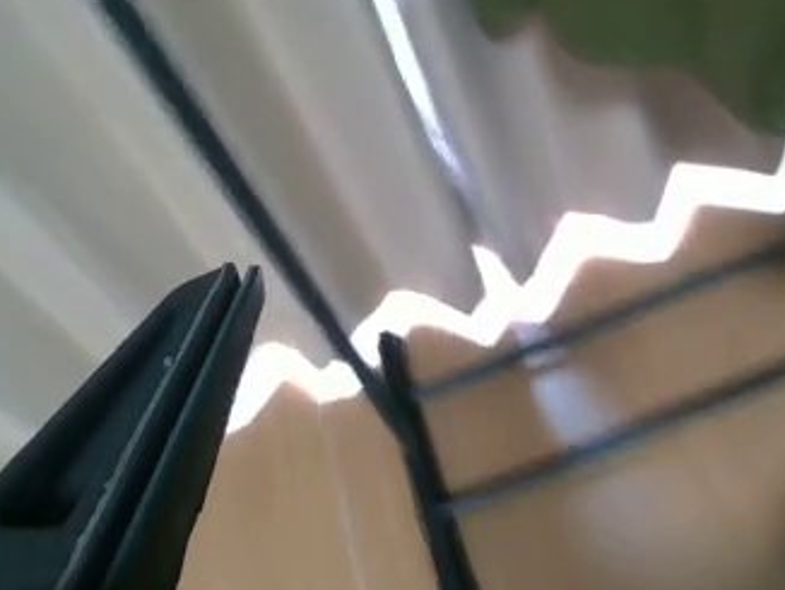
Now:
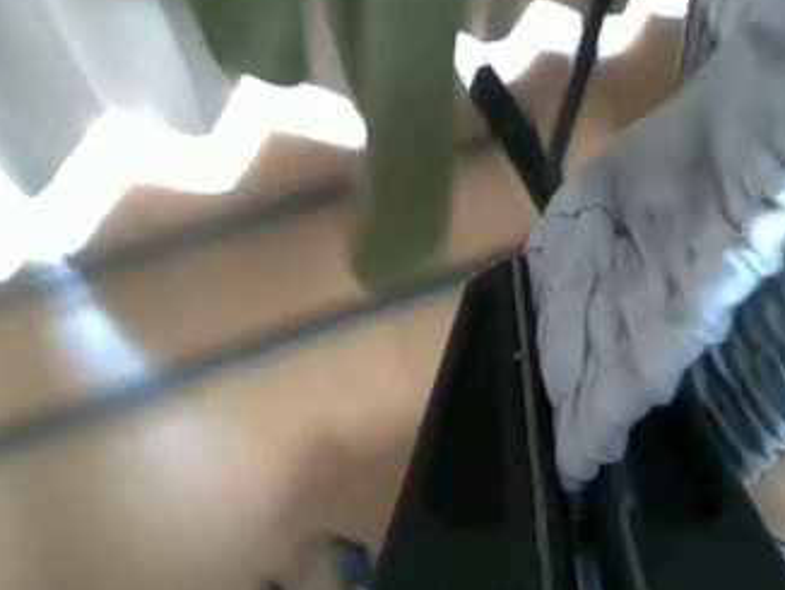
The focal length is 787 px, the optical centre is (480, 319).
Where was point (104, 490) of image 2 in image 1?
[610, 519]
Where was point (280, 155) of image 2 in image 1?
[707, 225]
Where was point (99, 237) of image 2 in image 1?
[567, 304]
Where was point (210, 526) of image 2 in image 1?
[710, 553]
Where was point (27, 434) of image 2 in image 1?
[538, 473]
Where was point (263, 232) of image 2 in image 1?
[710, 293]
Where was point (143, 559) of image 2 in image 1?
[653, 581]
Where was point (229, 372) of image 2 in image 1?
[703, 415]
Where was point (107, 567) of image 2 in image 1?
[623, 586]
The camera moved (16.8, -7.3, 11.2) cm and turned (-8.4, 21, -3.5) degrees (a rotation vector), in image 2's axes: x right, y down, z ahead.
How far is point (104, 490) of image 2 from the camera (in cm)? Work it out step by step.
Same point in image 1: (610, 519)
Lens distortion: small
Without the rotation = (610, 519) rotated by (8.4, -21, 3.5) degrees = (309, 398)
Disparity in x = 309 - 104 = 205 px
Pixels from centre = 309 - 480 = -171 px
Depth = (focal length * move right - pixels from centre * move ahead) / disparity = (787 * 16.8 - (-171) * 11.2) / 205 = (13221.6 - (-1915.2)) / 205 = 15136.8 / 205 = 73.8 cm
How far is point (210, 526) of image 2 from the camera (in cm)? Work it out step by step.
Same point in image 1: (710, 553)
Lens distortion: small
Without the rotation = (710, 553) rotated by (8.4, -21, 3.5) degrees = (402, 429)
Disparity in x = 402 - 210 = 192 px
Pixels from centre = 402 - 480 = -78 px
Depth = (focal length * move right - pixels from centre * move ahead) / disparity = (787 * 16.8 - (-78) * 11.2) / 192 = (13221.6 - (-873.6)) / 192 = 14095.2 / 192 = 73.4 cm
